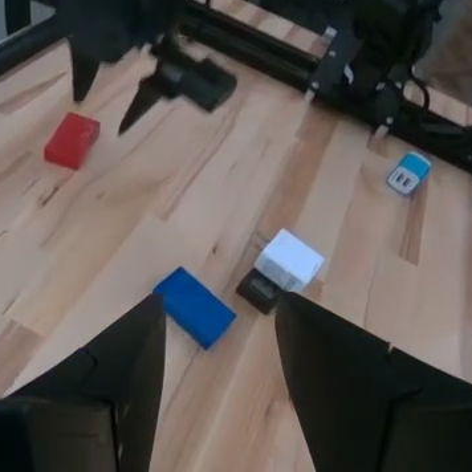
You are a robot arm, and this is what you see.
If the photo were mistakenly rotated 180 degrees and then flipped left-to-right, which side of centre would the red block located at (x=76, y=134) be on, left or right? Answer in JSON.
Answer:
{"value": "left"}
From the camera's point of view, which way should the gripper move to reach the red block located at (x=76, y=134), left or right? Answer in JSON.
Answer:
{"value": "left"}
